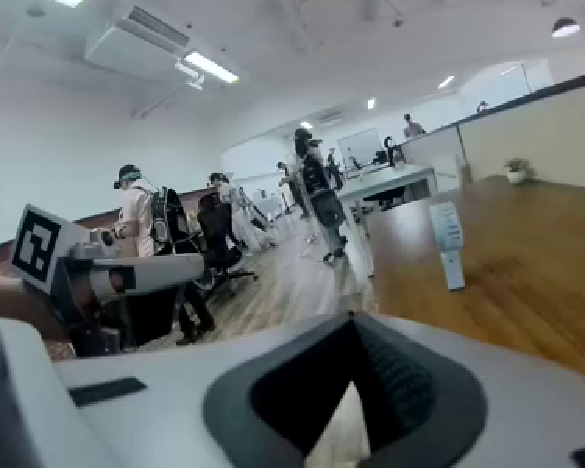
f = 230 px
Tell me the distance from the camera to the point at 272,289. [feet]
about 8.6 feet
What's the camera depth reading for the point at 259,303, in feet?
about 7.9 feet
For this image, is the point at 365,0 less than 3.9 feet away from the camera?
no
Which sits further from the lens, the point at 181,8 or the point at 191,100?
the point at 191,100
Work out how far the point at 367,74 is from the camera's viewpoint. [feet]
about 12.1 feet
